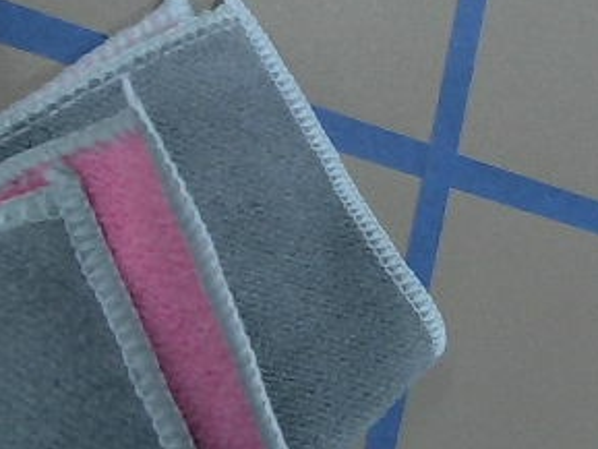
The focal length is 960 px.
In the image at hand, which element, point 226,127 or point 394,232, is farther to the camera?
point 394,232

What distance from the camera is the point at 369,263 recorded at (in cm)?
25.0

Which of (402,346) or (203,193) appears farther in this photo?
(402,346)

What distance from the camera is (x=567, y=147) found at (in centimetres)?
30.1

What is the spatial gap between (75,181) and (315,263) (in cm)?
7.6

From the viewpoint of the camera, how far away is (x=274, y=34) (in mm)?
253

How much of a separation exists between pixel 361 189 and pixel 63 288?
10.3cm

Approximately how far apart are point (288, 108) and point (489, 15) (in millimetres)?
81

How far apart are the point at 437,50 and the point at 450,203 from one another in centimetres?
4.5

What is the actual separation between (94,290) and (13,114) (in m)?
0.055

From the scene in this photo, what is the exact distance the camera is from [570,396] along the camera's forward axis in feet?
0.993

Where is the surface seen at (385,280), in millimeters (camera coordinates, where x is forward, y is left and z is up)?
(252, -22, -14)

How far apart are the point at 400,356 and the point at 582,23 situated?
0.126m

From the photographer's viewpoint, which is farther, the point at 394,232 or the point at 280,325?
the point at 394,232

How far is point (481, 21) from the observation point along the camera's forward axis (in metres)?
0.285

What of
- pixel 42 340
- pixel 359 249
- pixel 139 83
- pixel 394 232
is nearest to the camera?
pixel 42 340

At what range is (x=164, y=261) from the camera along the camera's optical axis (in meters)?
0.189

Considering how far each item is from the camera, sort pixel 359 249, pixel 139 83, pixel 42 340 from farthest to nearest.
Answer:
pixel 359 249 → pixel 139 83 → pixel 42 340

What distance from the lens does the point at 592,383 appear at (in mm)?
307

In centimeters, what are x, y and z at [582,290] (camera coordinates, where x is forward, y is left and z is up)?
(30.4, -8.8, -2.0)

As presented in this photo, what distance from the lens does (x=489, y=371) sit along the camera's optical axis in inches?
11.36

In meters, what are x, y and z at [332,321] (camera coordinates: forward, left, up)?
(0.246, -0.008, -0.025)

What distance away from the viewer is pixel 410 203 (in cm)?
27.4
